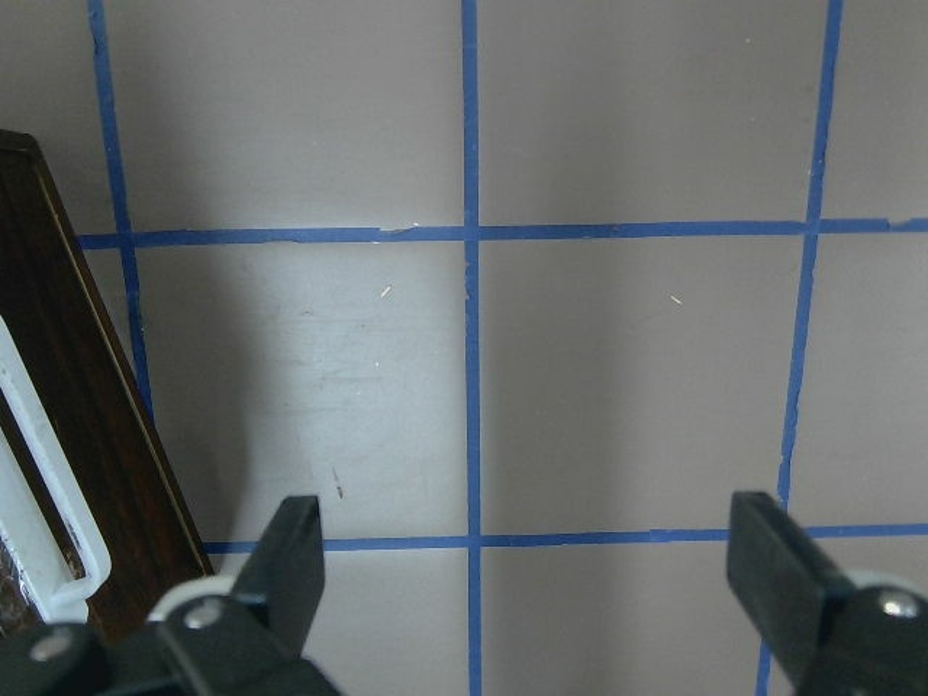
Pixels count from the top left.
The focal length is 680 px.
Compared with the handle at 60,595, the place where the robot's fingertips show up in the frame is higher.
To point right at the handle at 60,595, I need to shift 22.6 cm left and 12.4 cm down.
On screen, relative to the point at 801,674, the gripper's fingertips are higher.
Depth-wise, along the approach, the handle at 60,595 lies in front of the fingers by 15.7 cm.
